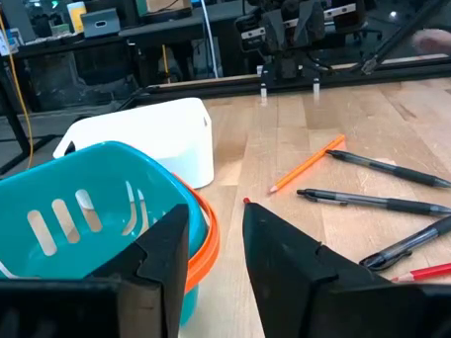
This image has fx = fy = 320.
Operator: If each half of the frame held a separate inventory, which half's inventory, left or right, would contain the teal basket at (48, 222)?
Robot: left
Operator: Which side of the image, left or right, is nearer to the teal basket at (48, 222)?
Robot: left
